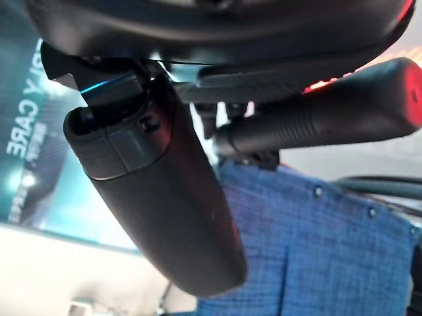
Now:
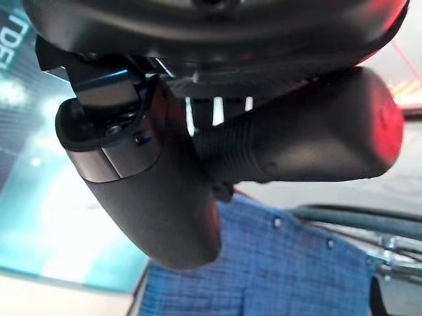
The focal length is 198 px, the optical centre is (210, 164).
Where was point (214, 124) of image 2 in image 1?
hidden
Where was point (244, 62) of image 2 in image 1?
on the gripper
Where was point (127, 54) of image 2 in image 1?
on the gripper
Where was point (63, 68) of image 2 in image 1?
on the gripper
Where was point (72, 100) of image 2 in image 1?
on the gripper
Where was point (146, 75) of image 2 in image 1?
on the gripper
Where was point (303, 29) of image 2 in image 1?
on the gripper
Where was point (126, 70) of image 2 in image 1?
on the gripper
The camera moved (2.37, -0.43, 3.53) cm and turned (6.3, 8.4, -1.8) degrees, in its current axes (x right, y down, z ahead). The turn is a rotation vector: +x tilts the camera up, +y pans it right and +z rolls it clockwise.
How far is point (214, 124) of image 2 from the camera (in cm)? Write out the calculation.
Same point in image 1: hidden, so can't triangulate
Depth ≈ 11.9 cm
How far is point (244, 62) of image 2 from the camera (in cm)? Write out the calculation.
Same point in image 1: it moves with the camera, so can't triangulate
Depth ≈ 4.9 cm
